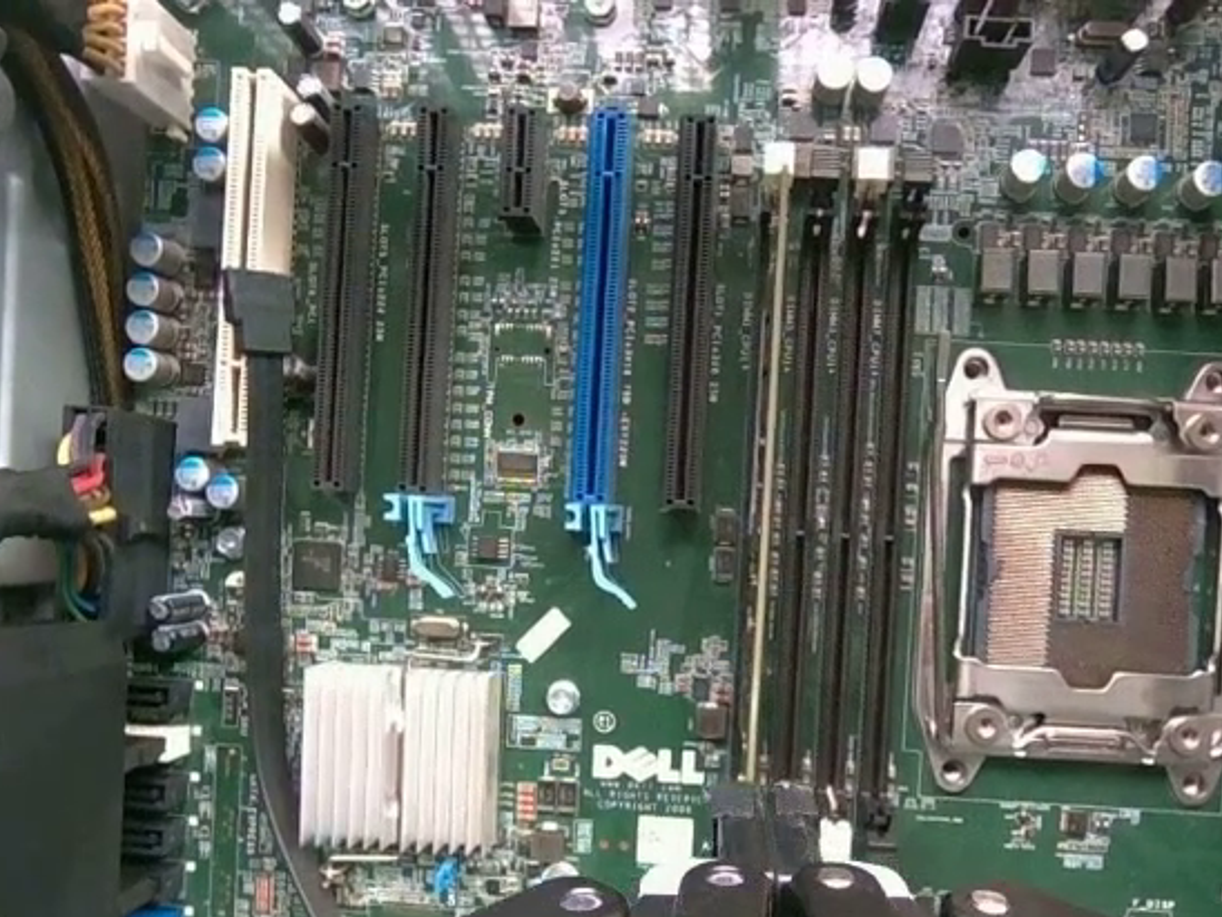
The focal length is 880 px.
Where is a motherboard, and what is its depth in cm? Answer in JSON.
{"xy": [621, 235], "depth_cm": 20.2}
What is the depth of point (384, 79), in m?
0.210
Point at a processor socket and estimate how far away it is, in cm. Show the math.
Position in the image: (1087, 585)
Edges: (1081, 760), (1101, 397)
Size in pixels = sqrt((1101 - 1081)^2 + (760 - 397)^2) = 364 px
Actual size ≈ 8.3 cm
Distance = focal length * actual size / size in pixels = 880 * 8.3 / 364 = 20.1 cm
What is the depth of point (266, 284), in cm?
19.2
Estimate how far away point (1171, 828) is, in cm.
20.5
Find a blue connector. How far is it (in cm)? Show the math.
Position in the image: (592, 507)
Edges: (597, 110), (599, 587)
Size in pixels = sqrt((599 - 597)^2 + (587 - 110)^2) = 477 px
Actual size ≈ 10.9 cm
Distance = focal length * actual size / size in pixels = 880 * 10.9 / 477 = 20.1 cm
